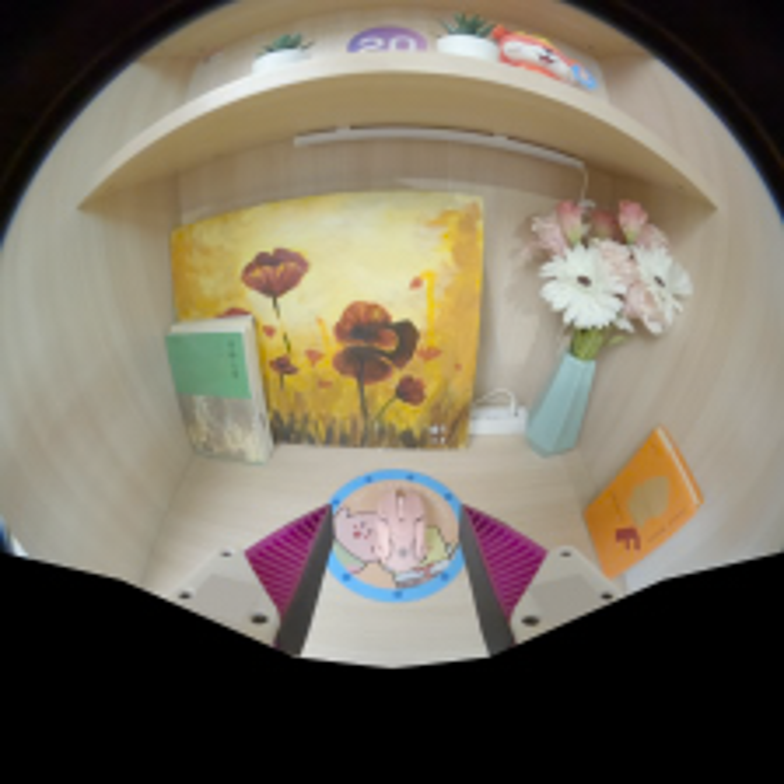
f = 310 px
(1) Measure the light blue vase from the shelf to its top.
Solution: Its top is 18.9 cm up.
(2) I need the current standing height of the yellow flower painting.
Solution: It stands 38.4 cm high.
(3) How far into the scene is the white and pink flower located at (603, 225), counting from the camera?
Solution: Depth: 29.1 cm.
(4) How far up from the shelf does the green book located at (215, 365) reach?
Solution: It's 23.3 cm tall.
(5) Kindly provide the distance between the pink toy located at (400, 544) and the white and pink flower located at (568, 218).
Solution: Just about 45.2 cm.
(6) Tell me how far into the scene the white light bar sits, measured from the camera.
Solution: It's roughly 28.4 cm from the lens.
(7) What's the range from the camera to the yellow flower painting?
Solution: Depth: 40.9 cm.
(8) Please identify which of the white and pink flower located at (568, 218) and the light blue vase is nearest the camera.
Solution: the white and pink flower
